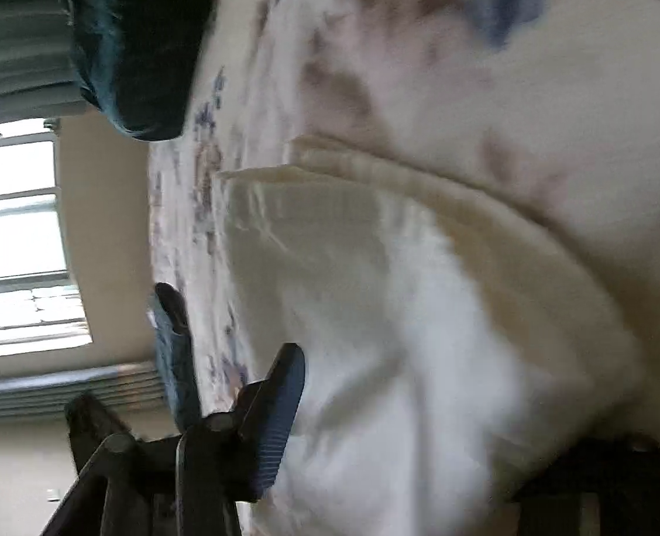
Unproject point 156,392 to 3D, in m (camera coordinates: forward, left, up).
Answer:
(1.904, 1.063, -0.741)

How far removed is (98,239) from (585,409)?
1757mm

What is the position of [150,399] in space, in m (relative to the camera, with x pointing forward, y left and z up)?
(1.913, 1.125, -0.801)

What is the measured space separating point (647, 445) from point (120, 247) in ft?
5.838

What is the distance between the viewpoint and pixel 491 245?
7.3cm

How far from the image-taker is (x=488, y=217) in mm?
74

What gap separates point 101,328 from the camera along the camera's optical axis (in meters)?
1.647

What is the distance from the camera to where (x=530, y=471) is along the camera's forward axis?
0.059 m

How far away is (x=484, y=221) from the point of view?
0.075m

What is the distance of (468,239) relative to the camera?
76 millimetres

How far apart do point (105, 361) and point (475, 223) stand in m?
2.234

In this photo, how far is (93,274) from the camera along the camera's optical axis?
4.838 feet

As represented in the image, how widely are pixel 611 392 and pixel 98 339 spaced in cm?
214.2

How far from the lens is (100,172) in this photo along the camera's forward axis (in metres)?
1.250

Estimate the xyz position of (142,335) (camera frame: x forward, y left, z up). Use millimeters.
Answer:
(1798, 1057, -373)

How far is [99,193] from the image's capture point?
129.5 centimetres
